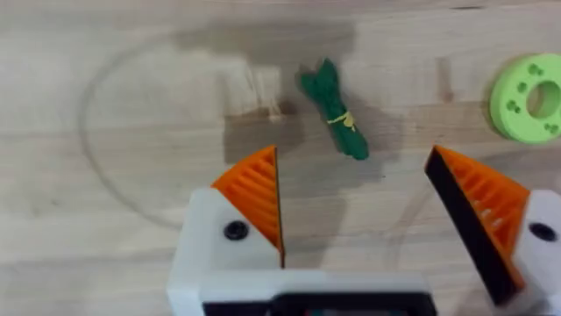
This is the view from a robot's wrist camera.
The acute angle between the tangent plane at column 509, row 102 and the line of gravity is 70°.
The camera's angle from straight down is 7°.
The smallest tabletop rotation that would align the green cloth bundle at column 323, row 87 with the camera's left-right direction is 58°.
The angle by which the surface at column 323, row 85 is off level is 7°.
